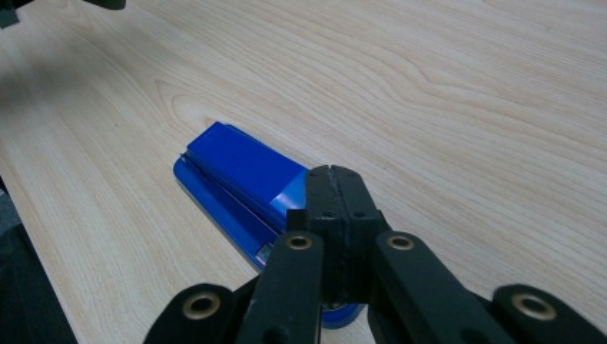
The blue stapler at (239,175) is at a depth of 6.4 inches.
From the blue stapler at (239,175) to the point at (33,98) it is 9.3 inches.
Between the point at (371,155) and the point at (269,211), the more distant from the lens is the point at (371,155).
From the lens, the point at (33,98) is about 10.6 inches away.
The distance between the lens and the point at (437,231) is 6.1 inches.
